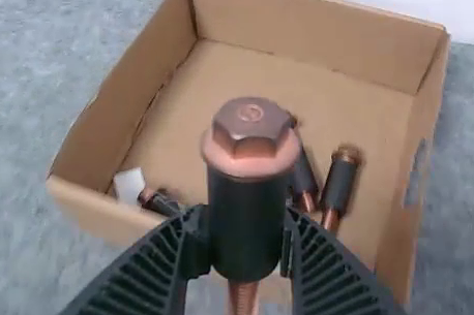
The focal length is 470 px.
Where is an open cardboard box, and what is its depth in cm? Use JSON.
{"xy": [230, 9], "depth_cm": 35.4}
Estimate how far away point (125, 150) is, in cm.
32.4
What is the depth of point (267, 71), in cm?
37.2
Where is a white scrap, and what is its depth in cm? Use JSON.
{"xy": [128, 183], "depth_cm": 31.3}
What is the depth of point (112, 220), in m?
0.252
